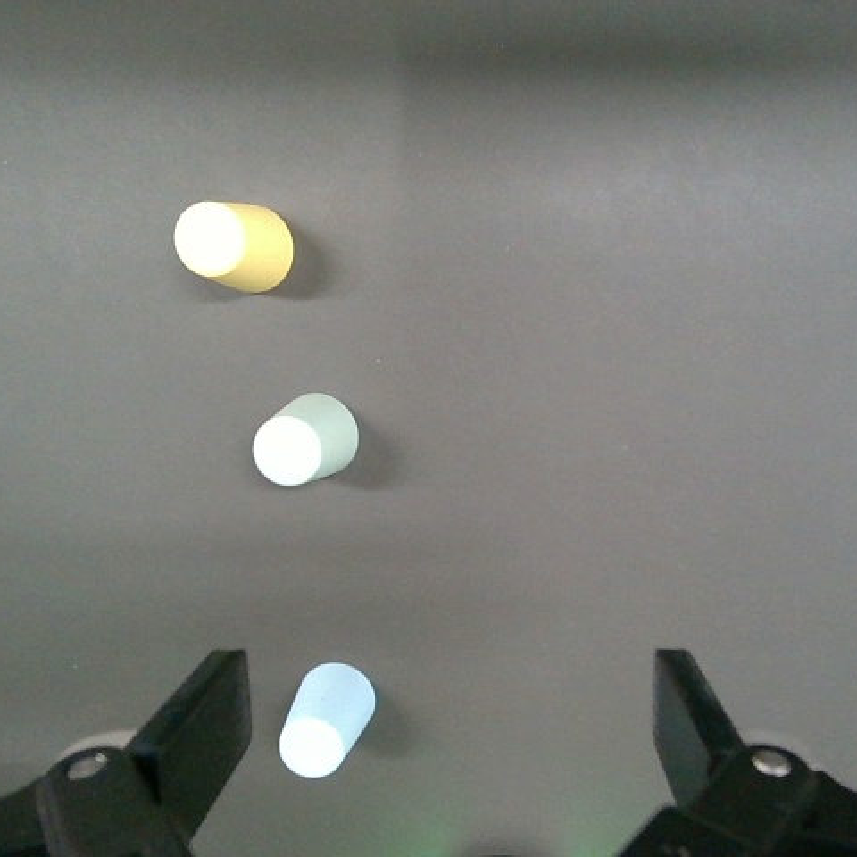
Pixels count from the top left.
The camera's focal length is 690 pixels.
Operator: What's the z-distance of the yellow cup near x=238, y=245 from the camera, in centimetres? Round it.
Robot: About 53 cm.
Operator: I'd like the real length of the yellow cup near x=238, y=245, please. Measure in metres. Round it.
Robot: About 0.10 m.
